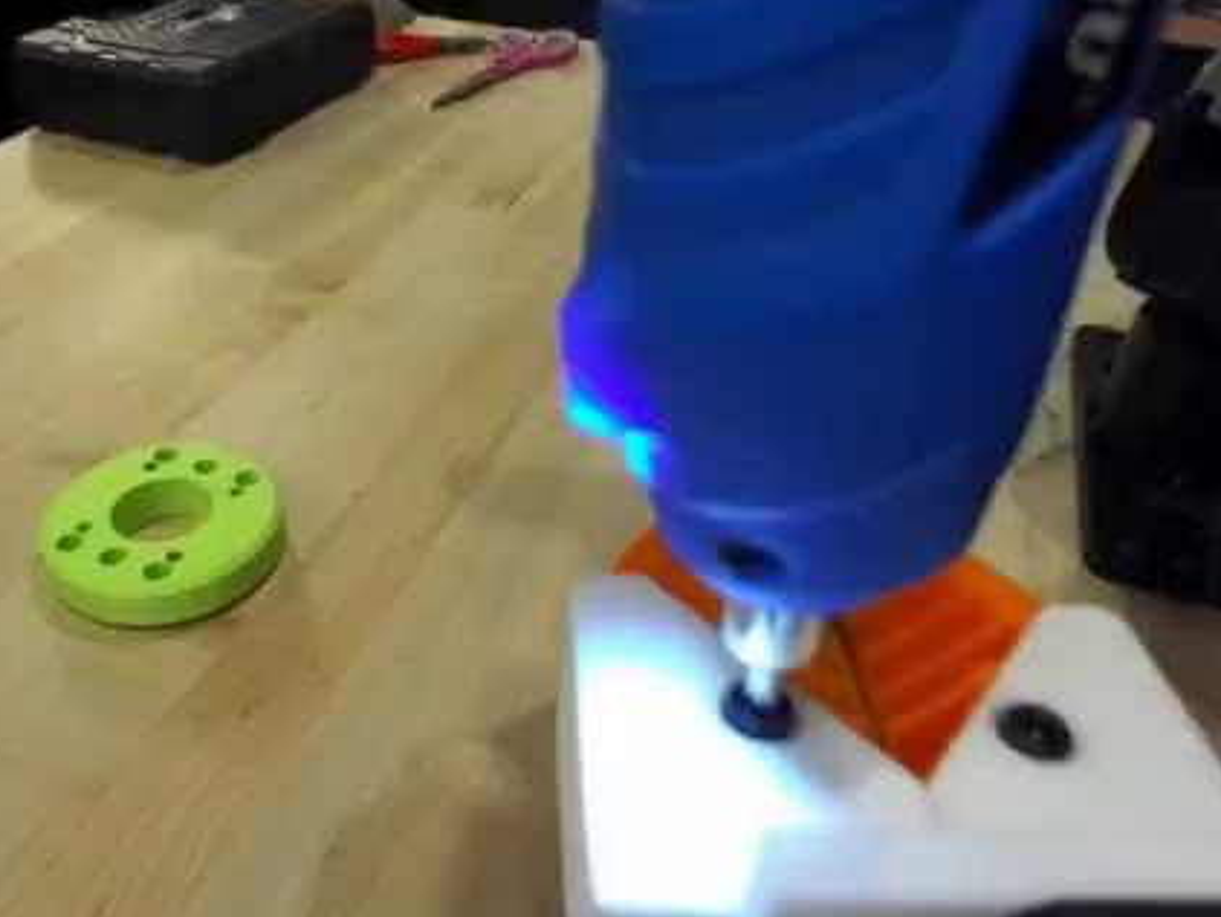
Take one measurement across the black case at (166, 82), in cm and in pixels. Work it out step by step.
Actual size ≈ 27.0 cm
Edge pixels: (34, 125), (373, 17)
Size in the image = √((373 − 34)² + (125 − 17)²) = 356 px
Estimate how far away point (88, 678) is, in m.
0.361
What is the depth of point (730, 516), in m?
0.125
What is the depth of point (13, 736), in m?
0.341
